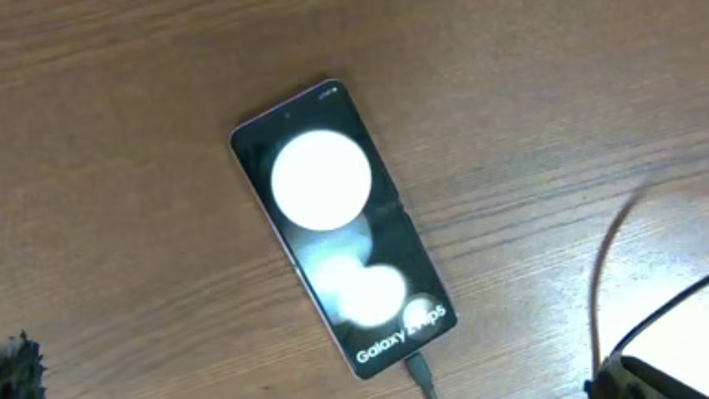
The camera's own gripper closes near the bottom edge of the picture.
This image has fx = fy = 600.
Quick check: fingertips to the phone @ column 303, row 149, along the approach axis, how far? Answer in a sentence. Only counting the approach direction, the phone is forward of the fingertip plane by 9.0 inches.
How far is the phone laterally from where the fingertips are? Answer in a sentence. I need to move sideways to line up with the phone, and the move is 0.5 inches left.
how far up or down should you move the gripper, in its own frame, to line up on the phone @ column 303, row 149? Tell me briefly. Move 2.4 inches down.
